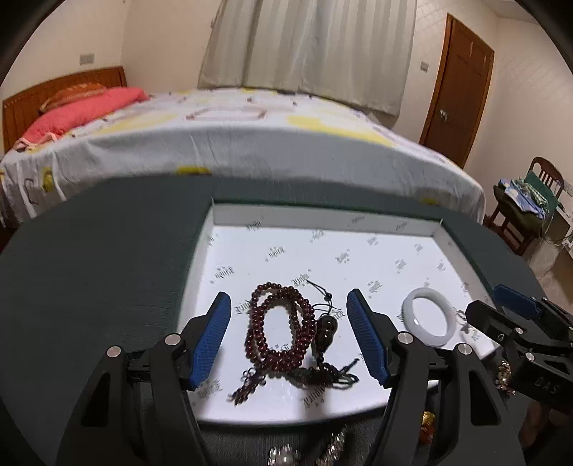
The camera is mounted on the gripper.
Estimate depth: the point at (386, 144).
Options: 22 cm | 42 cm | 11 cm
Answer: 42 cm
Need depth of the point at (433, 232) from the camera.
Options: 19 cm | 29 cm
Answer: 29 cm
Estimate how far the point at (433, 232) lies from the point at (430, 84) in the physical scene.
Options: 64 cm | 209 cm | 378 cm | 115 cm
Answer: 209 cm
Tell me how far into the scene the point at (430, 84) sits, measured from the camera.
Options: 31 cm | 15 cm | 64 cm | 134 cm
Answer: 134 cm
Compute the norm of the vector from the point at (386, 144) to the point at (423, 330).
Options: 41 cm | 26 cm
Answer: 41 cm
